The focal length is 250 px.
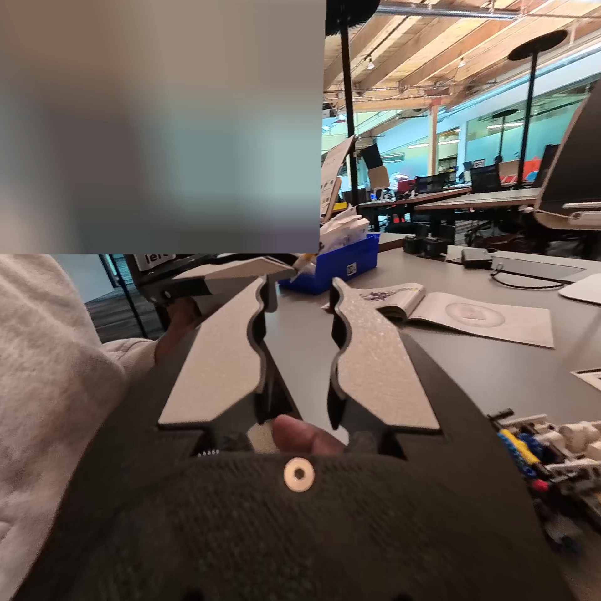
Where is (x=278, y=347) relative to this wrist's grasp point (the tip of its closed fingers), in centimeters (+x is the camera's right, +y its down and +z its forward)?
(-4.0, 9.7, 29.3)

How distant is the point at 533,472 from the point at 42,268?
1.232 ft

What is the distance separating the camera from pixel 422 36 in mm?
4455

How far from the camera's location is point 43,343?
0.494ft

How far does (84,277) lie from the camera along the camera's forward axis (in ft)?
13.134

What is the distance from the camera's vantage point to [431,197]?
2.409 metres

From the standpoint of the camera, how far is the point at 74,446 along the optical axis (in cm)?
14.6

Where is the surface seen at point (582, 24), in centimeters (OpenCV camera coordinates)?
(491.2, -480.3, 439.4)

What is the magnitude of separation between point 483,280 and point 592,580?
0.534 metres

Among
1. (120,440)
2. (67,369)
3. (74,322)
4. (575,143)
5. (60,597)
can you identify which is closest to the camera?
(60,597)

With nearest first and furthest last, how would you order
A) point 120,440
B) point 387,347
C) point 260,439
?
1. point 120,440
2. point 387,347
3. point 260,439

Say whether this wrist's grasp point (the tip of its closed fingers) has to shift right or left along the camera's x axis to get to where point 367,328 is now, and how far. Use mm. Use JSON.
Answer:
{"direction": "right", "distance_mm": 25}

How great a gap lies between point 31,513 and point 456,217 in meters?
2.605

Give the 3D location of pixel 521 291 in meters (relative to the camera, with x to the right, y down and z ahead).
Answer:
(0.434, -0.017, 0.496)

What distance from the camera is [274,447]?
10.07 inches

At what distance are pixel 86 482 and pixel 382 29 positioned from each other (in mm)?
5737

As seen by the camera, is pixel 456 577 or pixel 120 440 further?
pixel 120 440

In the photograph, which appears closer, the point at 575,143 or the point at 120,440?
the point at 120,440

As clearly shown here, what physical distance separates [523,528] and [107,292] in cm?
549.0

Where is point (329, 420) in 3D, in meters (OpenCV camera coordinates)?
(0.032, 0.134, 0.282)

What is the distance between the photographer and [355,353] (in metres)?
0.083

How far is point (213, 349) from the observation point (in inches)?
3.31

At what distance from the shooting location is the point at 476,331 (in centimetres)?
39.1

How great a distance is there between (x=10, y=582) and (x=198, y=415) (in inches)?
5.38

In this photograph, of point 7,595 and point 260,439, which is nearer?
point 7,595

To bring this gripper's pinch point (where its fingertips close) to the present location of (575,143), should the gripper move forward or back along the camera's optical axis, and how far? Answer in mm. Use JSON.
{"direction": "forward", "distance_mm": 266}

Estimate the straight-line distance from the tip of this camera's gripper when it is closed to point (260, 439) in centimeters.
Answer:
20.1
